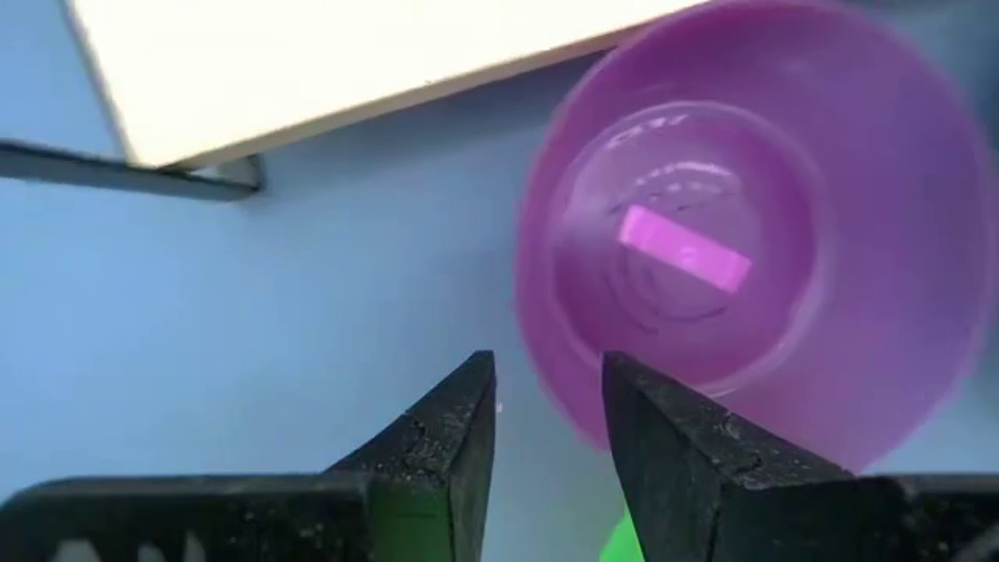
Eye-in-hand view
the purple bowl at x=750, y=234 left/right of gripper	Right
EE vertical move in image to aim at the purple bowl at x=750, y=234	Up
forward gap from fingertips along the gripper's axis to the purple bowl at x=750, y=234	2.2 inches
